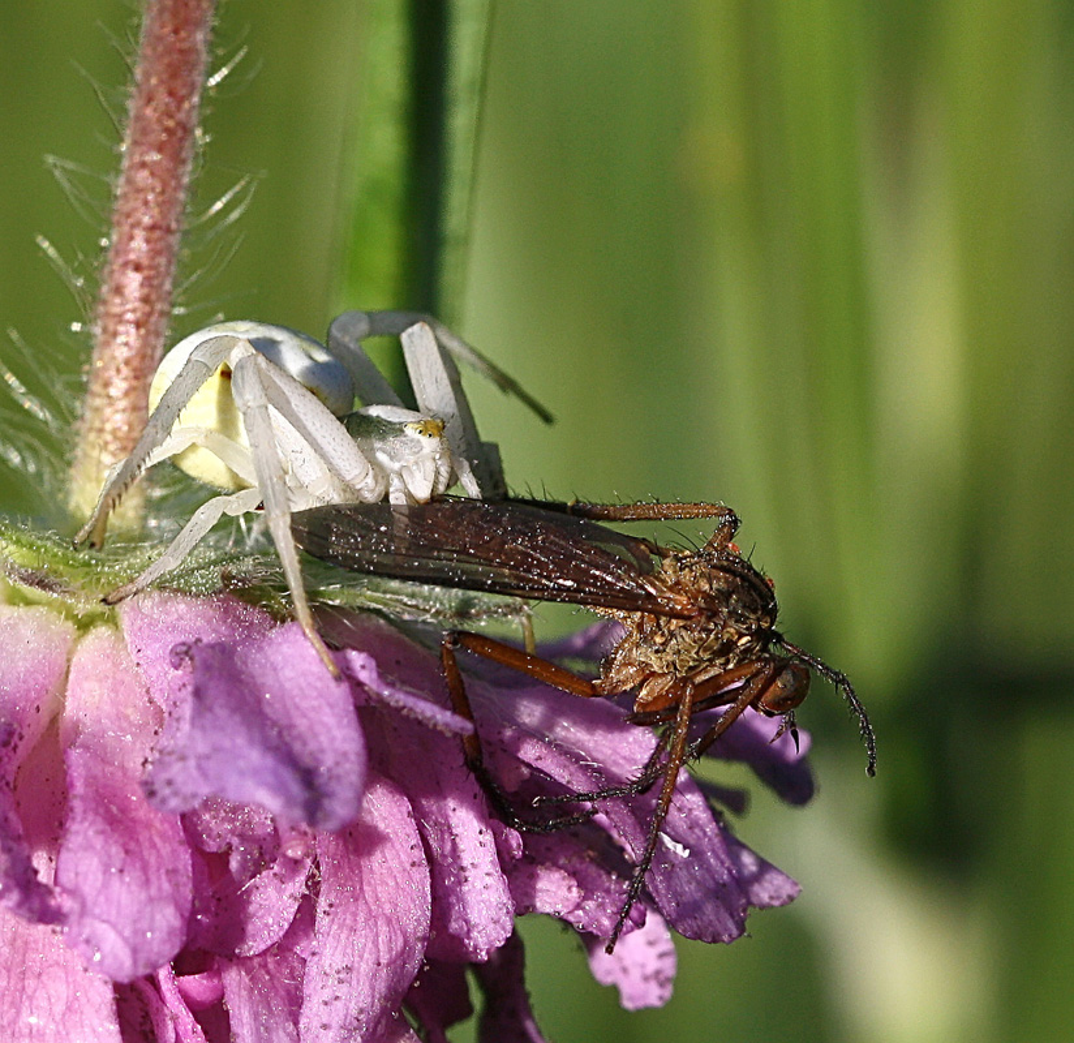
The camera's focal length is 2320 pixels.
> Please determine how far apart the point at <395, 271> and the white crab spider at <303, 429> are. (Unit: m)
0.008
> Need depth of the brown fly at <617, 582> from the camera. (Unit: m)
0.056
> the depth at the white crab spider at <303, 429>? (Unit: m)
0.059
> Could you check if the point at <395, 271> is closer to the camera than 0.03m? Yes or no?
No
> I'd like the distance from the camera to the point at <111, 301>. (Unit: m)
0.060
